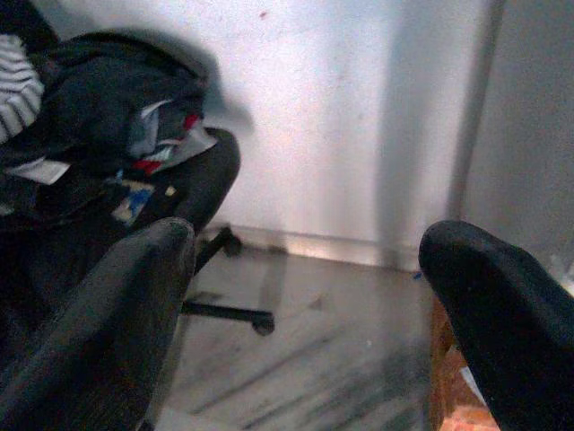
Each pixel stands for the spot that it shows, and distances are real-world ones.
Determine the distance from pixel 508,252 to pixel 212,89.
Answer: About 0.815m
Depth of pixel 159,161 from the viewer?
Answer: About 0.636m
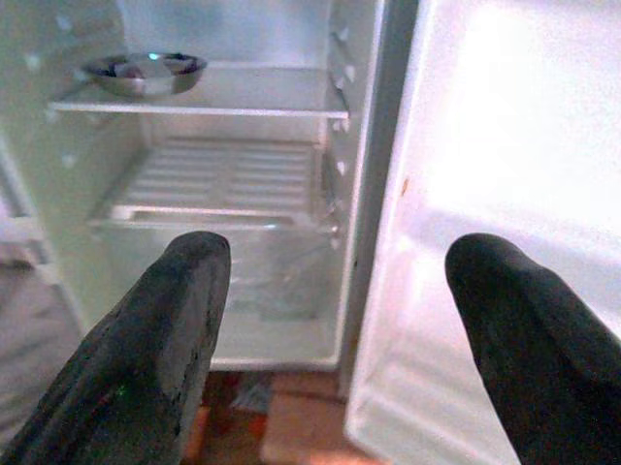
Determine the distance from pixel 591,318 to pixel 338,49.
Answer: About 0.592m
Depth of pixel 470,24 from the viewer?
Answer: About 0.252m
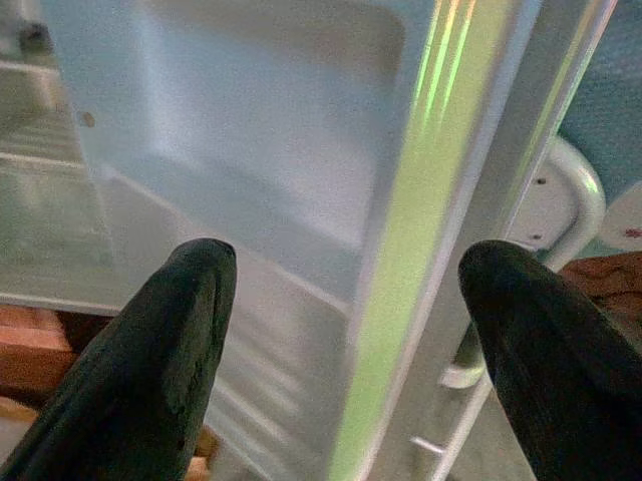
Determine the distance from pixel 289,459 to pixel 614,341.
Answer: About 0.450m
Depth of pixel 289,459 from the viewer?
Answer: About 0.443m
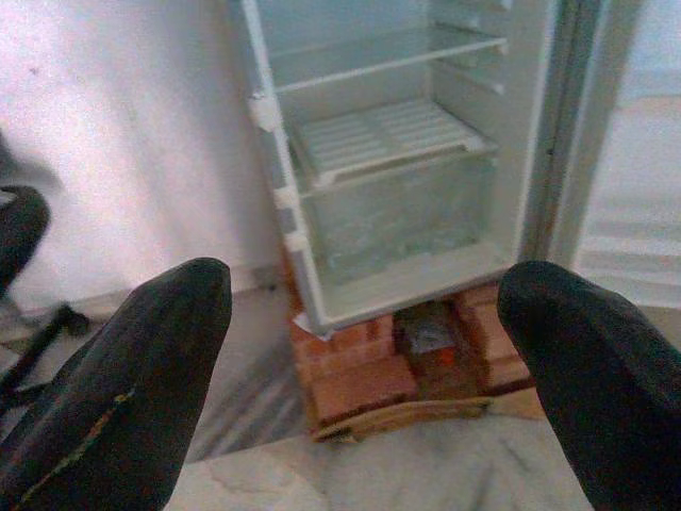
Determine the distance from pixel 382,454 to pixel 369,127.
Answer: About 0.632m
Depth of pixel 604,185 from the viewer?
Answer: About 0.623m
